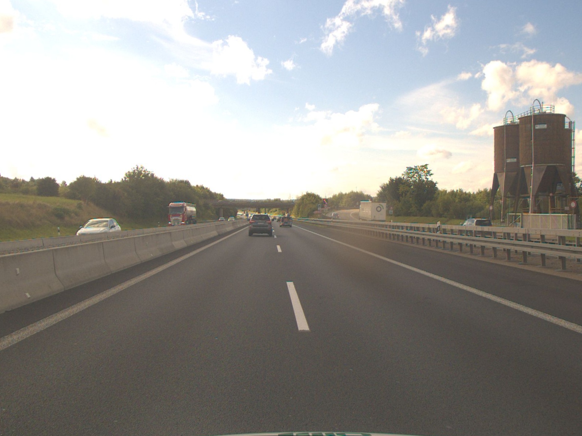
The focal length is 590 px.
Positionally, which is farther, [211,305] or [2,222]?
[2,222]

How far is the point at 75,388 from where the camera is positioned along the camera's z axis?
17.1 ft

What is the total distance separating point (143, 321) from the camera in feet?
27.8

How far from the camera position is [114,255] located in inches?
634

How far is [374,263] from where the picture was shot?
1907 cm

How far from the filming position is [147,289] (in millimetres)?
12076

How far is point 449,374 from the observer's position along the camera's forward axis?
576 centimetres

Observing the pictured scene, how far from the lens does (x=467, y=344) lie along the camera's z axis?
7.15 metres

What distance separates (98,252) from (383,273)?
7.48 metres

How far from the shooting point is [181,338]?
24.3ft

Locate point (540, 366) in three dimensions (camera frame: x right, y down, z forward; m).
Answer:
(2.60, 1.48, 6.12)

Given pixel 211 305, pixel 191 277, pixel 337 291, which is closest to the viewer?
pixel 211 305

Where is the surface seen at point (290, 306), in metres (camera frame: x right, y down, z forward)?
(-0.02, 1.45, 10.09)

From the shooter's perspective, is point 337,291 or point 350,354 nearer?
point 350,354

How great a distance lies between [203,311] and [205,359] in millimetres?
3046

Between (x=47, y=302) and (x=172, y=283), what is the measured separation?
3.47m

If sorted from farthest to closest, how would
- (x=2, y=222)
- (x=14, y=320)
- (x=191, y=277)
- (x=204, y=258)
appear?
(x=2, y=222), (x=204, y=258), (x=191, y=277), (x=14, y=320)

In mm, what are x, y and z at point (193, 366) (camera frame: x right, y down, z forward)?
(-1002, 1451, 6037)

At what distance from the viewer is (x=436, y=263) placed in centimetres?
1969

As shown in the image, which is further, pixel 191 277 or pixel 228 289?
pixel 191 277

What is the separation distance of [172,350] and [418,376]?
277 centimetres

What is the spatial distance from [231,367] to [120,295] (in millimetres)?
5935

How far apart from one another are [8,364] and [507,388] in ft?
16.4
